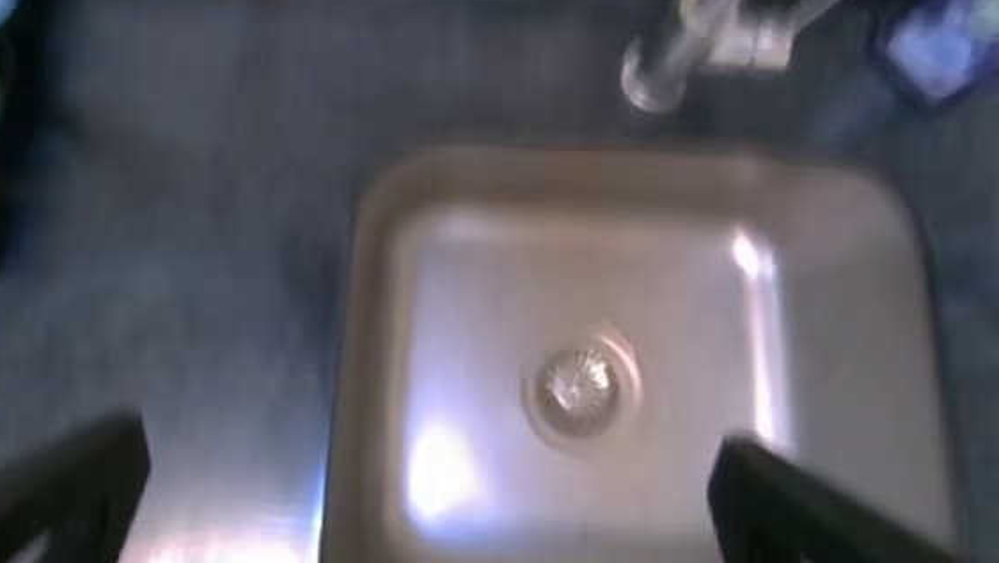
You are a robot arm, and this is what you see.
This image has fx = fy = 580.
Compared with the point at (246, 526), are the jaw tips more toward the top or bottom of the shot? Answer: top
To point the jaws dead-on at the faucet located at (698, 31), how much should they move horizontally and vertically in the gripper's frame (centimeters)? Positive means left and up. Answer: -15.5, 2.7
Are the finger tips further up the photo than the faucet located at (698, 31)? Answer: no
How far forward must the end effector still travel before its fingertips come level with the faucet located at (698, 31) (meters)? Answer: 0.299
